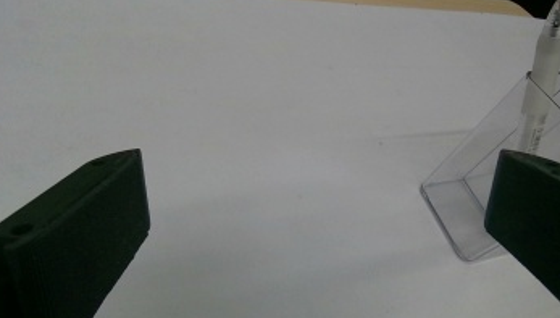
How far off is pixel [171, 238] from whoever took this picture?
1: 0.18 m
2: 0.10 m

1

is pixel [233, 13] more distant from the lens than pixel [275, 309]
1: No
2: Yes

2

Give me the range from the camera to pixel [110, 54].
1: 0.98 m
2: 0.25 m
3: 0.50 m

2

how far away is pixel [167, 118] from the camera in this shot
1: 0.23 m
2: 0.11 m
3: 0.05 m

1

